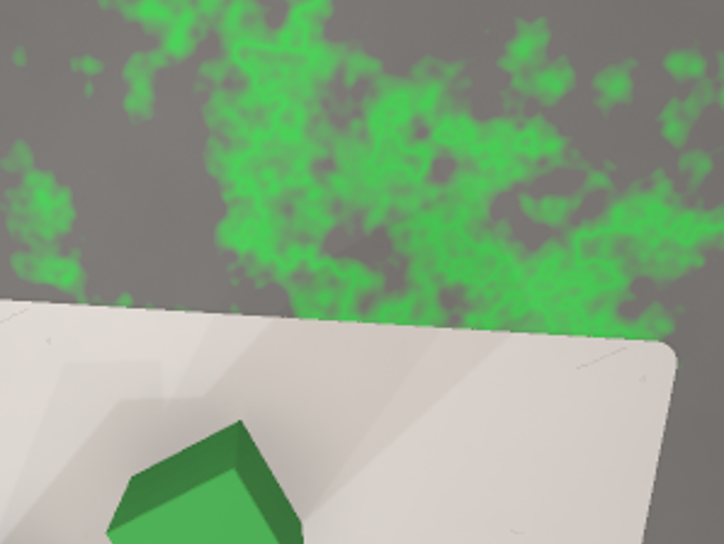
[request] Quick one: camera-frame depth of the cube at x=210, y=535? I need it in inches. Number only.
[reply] 10.6
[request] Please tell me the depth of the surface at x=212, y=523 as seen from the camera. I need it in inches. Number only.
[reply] 10.6
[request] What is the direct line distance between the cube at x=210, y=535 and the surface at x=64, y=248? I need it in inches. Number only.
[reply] 4.9
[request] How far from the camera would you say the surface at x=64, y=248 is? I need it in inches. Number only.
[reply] 11.9
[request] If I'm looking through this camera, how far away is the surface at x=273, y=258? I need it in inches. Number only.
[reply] 12.2
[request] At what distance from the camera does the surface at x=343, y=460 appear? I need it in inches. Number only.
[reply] 12.8
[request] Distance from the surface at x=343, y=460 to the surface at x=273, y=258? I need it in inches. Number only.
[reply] 3.5
